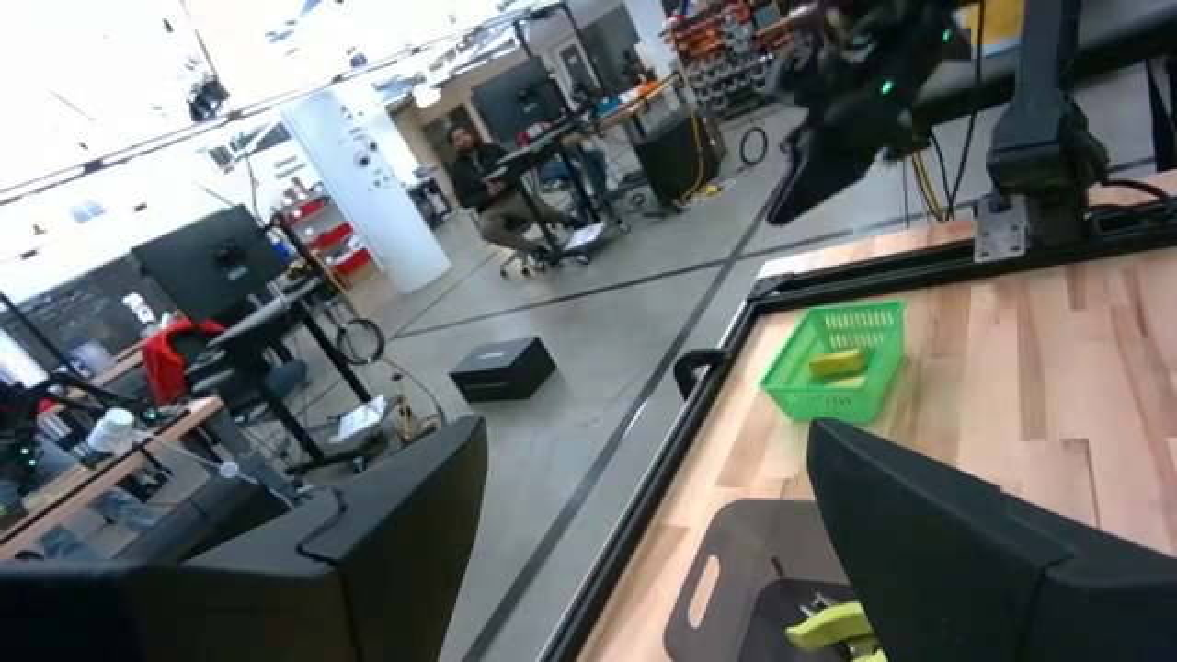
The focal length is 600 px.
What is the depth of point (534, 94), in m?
4.02
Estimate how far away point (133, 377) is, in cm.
312.2
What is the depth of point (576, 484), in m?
2.15
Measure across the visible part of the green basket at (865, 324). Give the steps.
True size ≈ 12.2 cm
Edge pixels: (775, 362), (900, 362)
Size in pixels = 900 - 775 = 125 px
